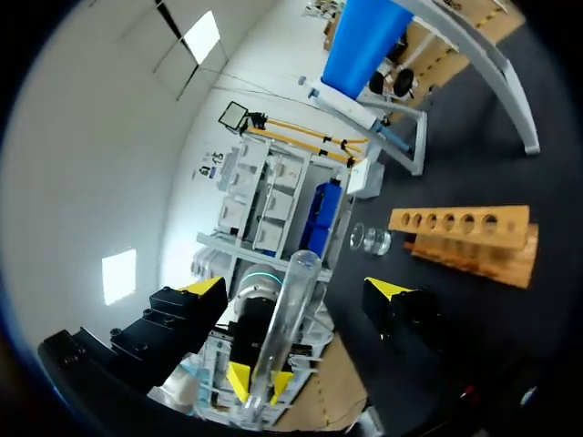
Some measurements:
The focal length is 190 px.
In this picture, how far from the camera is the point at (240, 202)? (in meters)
1.9 metres
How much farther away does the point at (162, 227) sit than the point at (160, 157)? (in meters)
0.4 metres
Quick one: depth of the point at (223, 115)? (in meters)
1.5 metres
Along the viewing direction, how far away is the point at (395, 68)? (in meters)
1.9 metres
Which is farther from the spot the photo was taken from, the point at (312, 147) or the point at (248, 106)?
The point at (248, 106)
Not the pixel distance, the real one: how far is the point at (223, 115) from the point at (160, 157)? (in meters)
1.1 metres
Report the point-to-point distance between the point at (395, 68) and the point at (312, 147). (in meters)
1.9 metres
